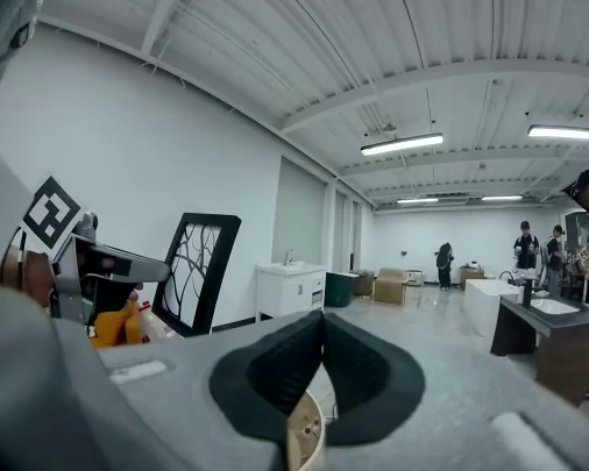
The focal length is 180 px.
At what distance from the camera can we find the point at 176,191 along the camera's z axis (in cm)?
160.3

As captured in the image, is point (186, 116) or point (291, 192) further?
point (291, 192)

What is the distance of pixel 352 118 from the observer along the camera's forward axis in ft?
6.769

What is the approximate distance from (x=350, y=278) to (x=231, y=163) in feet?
8.610

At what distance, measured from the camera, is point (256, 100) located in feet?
6.386

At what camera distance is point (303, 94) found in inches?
70.38

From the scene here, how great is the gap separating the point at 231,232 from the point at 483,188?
17.745 ft

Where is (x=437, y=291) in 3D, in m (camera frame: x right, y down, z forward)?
(3.869, 1.641, 3.845)

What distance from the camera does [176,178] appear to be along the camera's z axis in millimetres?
1590

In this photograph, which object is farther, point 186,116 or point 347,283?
point 347,283

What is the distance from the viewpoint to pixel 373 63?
1.162 metres

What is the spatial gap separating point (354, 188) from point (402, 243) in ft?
8.119

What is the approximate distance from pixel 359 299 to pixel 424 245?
2909 millimetres

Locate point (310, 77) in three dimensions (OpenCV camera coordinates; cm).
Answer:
(11.7, -173.4, 150.7)

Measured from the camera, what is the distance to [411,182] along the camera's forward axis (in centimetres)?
375.7

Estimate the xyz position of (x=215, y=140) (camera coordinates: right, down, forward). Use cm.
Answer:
(-95.2, -109.6, 185.2)

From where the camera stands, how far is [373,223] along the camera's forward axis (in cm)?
543.9

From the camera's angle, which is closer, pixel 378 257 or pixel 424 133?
pixel 424 133

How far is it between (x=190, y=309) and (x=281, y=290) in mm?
1971

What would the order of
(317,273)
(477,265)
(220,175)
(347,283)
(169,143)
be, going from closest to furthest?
(169,143) → (220,175) → (317,273) → (347,283) → (477,265)

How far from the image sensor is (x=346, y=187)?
4314 millimetres

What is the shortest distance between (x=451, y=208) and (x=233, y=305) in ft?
19.094

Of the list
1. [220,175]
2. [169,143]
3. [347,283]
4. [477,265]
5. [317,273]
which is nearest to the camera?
[169,143]
